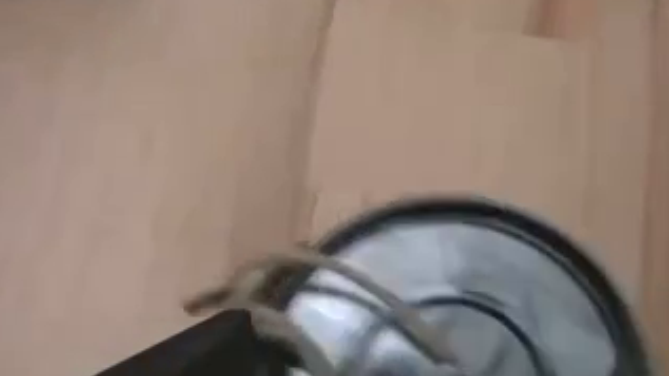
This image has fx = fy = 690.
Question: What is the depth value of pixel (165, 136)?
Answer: 24.2 cm.

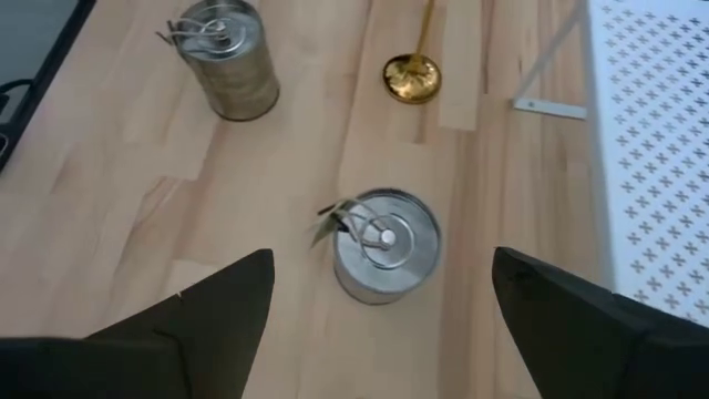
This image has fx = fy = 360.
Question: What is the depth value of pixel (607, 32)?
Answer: 26.1 cm.

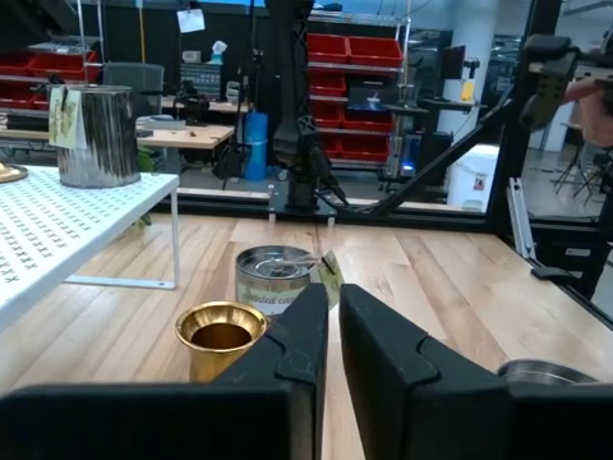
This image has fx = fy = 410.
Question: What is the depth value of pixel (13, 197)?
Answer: 33.9 cm.

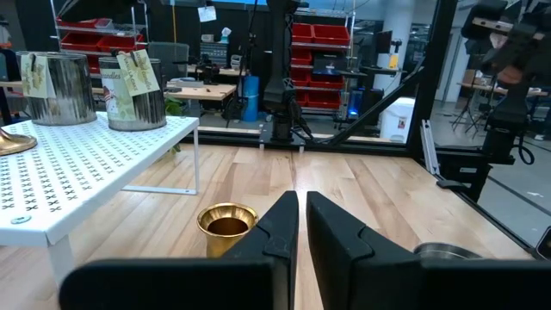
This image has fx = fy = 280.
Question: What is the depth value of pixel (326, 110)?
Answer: 451.9 cm.

